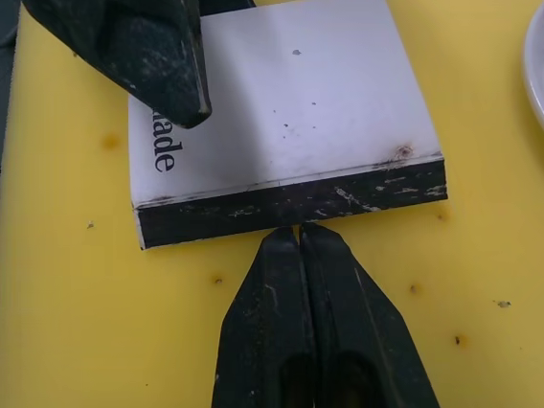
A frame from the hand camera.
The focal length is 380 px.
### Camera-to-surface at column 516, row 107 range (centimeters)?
12.3

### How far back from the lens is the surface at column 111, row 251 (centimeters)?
10.7

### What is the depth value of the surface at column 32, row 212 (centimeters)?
11.5

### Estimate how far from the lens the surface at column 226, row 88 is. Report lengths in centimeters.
10.9

